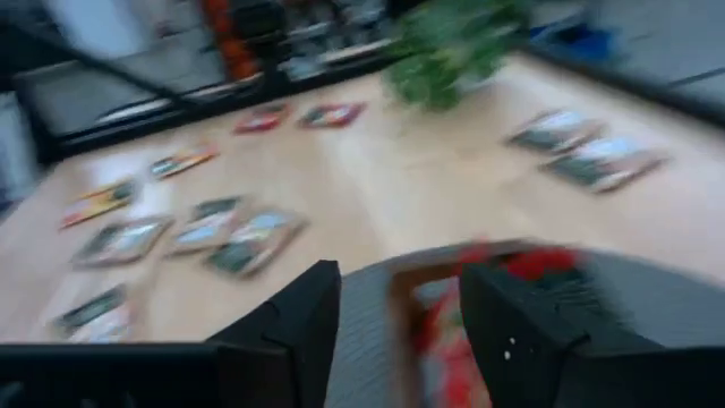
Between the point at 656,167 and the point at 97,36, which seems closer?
the point at 656,167

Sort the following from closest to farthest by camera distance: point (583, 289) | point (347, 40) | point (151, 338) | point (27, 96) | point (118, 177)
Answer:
point (583, 289)
point (151, 338)
point (118, 177)
point (27, 96)
point (347, 40)

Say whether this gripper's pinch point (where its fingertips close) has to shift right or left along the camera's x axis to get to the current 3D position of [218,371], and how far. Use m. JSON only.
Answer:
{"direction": "left", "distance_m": 0.025}

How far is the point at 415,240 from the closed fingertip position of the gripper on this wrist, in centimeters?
17.2

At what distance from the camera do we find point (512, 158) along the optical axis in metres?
0.34

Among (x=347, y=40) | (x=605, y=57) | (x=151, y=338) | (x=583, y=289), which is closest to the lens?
(x=583, y=289)

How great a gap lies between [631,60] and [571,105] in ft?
8.67

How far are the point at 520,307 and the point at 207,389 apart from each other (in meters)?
0.06

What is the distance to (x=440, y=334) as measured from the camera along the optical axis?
0.523 feet

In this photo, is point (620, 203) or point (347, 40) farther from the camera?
point (347, 40)

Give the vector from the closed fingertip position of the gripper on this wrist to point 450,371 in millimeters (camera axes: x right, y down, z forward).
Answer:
(24, 48, 38)

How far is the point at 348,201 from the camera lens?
1.100ft

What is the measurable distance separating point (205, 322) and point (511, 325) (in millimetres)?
233

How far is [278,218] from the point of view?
329 mm

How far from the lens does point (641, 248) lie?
0.23m

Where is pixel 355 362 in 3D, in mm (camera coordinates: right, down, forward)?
(-5, 88, 207)

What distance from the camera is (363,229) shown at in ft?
0.98

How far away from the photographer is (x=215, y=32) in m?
2.19

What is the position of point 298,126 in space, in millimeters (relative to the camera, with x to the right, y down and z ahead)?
(-89, -106, 492)

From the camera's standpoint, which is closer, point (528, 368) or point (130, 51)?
point (528, 368)

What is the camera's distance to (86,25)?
4.09m

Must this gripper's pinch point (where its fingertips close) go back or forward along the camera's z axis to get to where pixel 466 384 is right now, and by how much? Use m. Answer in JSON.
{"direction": "forward", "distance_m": 0.033}

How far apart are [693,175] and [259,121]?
479 millimetres

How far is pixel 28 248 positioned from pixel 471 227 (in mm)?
438

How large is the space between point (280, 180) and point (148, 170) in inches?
8.25

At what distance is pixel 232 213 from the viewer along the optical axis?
348 millimetres

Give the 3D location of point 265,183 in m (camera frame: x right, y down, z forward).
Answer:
(-0.105, -0.024, 0.390)
